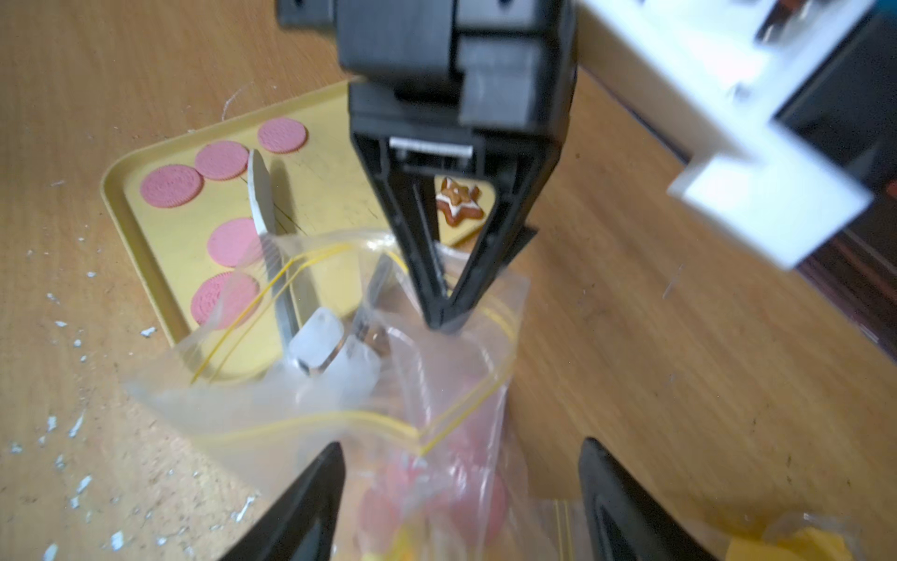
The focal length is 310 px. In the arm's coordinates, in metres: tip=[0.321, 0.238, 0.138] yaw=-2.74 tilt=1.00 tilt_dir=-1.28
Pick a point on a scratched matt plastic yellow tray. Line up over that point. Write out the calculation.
Scratched matt plastic yellow tray: at (325, 199)
Spot straight below the gripper: (423, 465)
Gap right in the image ~ -0.101 m
Gap up in the image ~ 0.195 m
Image right, in the arm's axes = (cos(yaw), sin(yaw)) = (cos(-2.74), sin(-2.74)) = (-0.920, -0.391)
Image up, in the arm's axes = (-sin(yaw), cos(yaw)) = (0.391, -0.920)
Move = gap right * image right + gap up * image up = -0.101 * (-0.920, -0.391) + 0.195 * (0.391, -0.920) = (0.169, -0.140) m
Target = tip + move = (0.321, 0.238) + (0.169, -0.140) = (0.490, 0.098) m
Length of the move = sqrt(0.169**2 + (-0.140)**2) = 0.219 m
Already lined up (within 0.02 m)? 0.219 >= 0.02, so no
